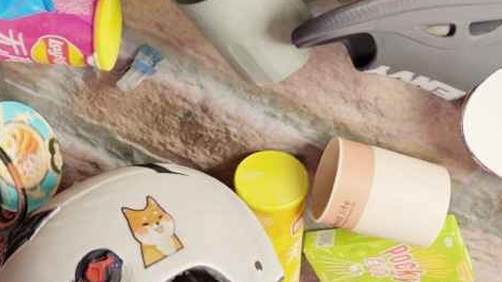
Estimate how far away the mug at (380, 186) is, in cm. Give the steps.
Edge pixels: (314, 176), (449, 209)
Real size ≈ 13.1 cm
Apparent size = √((449 − 314)² + (209 − 176)²) = 139 px
Focal length ≈ 990 px
Depth = focal length × real size ÷ apparent size = 990 × 13.1 ÷ 139 = 93.3 cm
